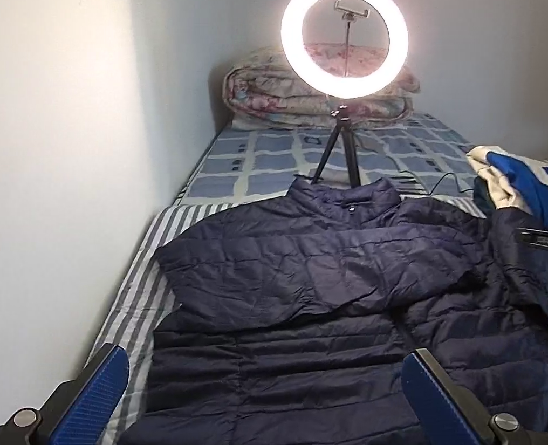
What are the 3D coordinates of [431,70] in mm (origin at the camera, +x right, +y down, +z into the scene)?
(780, -770, 1410)

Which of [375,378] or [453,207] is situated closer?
[375,378]

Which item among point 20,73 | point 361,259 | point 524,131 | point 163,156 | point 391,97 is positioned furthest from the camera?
point 524,131

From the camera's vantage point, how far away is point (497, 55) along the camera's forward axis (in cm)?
130.8

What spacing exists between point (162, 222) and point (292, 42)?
442 millimetres

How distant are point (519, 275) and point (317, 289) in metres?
0.310

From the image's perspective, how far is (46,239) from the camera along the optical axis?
33.9 centimetres

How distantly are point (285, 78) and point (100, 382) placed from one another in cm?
122.5

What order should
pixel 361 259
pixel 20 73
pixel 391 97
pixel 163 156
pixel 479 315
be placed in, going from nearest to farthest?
pixel 20 73 < pixel 479 315 < pixel 361 259 < pixel 163 156 < pixel 391 97

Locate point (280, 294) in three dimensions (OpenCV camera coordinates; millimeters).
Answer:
(9, 96, 440)

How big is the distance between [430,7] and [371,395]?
66.34 inches

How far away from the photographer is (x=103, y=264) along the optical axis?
476 mm

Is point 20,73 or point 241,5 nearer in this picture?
point 20,73

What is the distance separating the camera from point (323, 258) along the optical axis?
0.513 meters

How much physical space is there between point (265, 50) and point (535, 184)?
1.009 metres

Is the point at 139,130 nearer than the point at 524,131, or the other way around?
the point at 139,130

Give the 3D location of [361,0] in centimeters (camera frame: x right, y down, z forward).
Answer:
(18.1, -46.1, 55.9)

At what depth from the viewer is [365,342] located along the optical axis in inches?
14.66

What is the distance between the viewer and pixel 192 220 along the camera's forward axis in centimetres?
64.8

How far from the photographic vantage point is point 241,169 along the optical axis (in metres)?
0.924

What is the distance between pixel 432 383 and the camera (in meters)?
0.082

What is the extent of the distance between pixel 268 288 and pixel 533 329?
377mm

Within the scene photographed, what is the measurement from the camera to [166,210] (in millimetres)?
666
